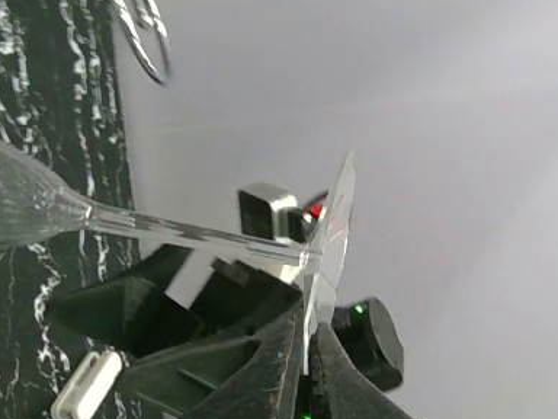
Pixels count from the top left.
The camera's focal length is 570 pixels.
the spot at column 236, row 22 distance from lens:
35.6 in
distance camera to the spot at column 358, row 157:
33.2 in
d(the spot at column 214, row 115, the spot at column 236, row 22):
5.8 in
the spot at column 114, row 178 vs the spot at column 244, row 192 nearer:
the spot at column 244, row 192
